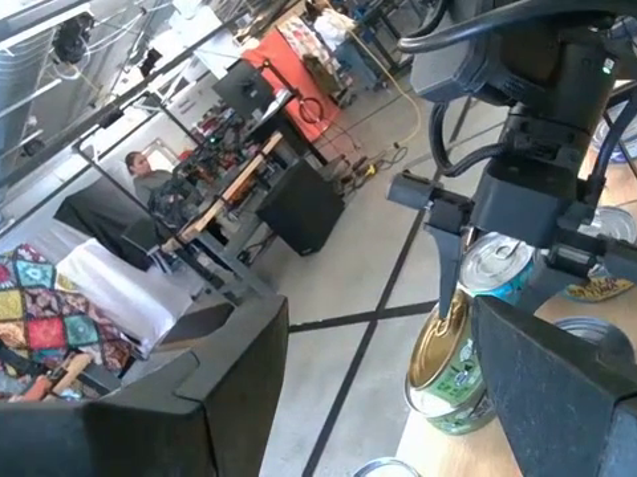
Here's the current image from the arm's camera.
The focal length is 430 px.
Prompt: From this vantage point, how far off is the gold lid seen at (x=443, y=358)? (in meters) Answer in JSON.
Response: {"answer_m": 0.3}

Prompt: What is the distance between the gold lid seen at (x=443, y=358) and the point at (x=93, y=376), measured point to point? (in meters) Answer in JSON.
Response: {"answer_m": 3.1}

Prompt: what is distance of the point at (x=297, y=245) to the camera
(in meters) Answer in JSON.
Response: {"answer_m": 3.7}

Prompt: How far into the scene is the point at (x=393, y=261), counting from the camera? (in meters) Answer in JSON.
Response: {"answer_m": 2.6}

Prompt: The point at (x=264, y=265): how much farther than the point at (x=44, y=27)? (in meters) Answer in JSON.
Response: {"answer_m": 1.1}

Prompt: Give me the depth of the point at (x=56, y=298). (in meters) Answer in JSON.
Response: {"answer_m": 4.5}

